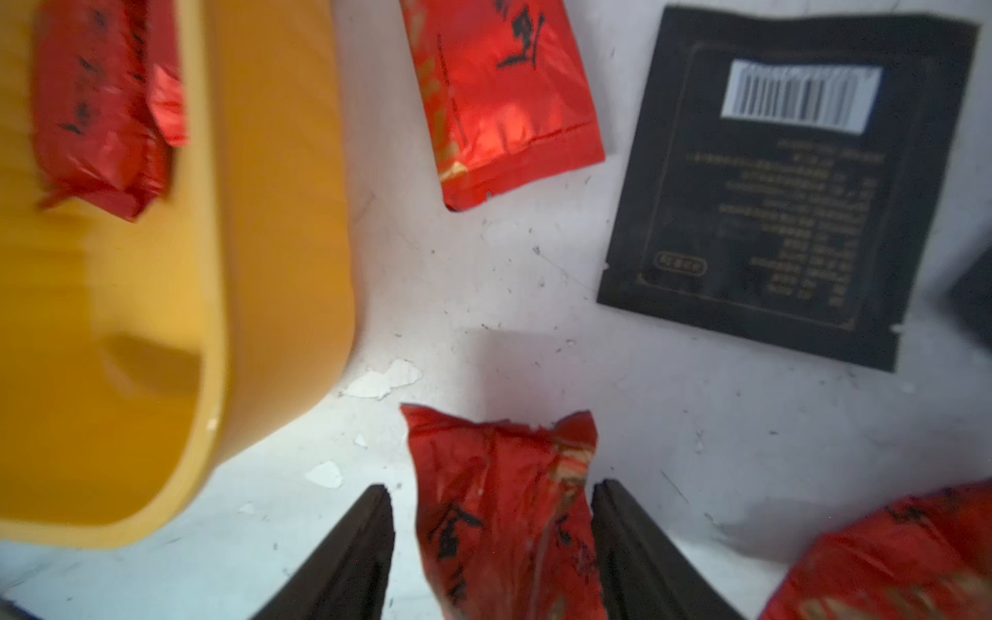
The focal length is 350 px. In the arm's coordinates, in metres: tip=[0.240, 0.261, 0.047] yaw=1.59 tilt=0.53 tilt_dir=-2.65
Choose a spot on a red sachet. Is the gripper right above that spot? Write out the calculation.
Red sachet: at (504, 87)
Where the gripper would land: (492, 501)
Offset right in the picture ≈ 0.000 m
Offset up in the picture ≈ 0.114 m
Picture right, in the arm's axes = (cos(yaw), sin(yaw)) = (cos(1.59), sin(1.59)) = (-0.019, 1.000)
Picture up, in the arm's axes = (-sin(yaw), cos(yaw)) = (-1.000, -0.019)
Move = offset right × picture right + offset up × picture up = 0.000 × (-0.019, 1.000) + 0.114 × (-1.000, -0.019) = (-0.114, -0.002) m
Target = tip + move = (0.240, 0.261) + (-0.114, -0.002) = (0.126, 0.259) m
Distance to move = √((-0.114)² + (-0.002)²) = 0.114 m
Lined up (within 0.02 m)? 0.114 ≥ 0.02, so no
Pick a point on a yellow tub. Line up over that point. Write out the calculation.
Yellow tub: at (177, 324)
Where the gripper would land: (492, 501)
Offset right in the picture ≈ -0.153 m
Offset up in the picture ≈ 0.041 m
Picture right, in the arm's axes = (cos(yaw), sin(yaw)) = (cos(1.59), sin(1.59)) = (-0.019, 1.000)
Picture up, in the arm's axes = (-sin(yaw), cos(yaw)) = (-1.000, -0.019)
Move = offset right × picture right + offset up × picture up = -0.153 × (-0.019, 1.000) + 0.041 × (-1.000, -0.019) = (-0.038, -0.154) m
Target = tip + move = (0.240, 0.261) + (-0.038, -0.154) = (0.202, 0.107) m
Distance to move = √((-0.038)² + (-0.154)²) = 0.159 m
Lined up already (within 0.02 m)? 0.159 ≥ 0.02, so no
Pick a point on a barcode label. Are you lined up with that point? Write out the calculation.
Barcode label: at (811, 95)
Where the gripper would land: (492, 501)
Offset right in the picture ≈ 0.086 m
Offset up in the picture ≈ 0.105 m
Picture right, in the arm's axes = (cos(yaw), sin(yaw)) = (cos(1.59), sin(1.59)) = (-0.019, 1.000)
Picture up, in the arm's axes = (-sin(yaw), cos(yaw)) = (-1.000, -0.019)
Move = offset right × picture right + offset up × picture up = 0.086 × (-0.019, 1.000) + 0.105 × (-1.000, -0.019) = (-0.107, 0.084) m
Target = tip + move = (0.240, 0.261) + (-0.107, 0.084) = (0.133, 0.345) m
Distance to move = √((-0.107)² + 0.084²) = 0.136 m
Lined up (within 0.02 m)? 0.136 ≥ 0.02, so no
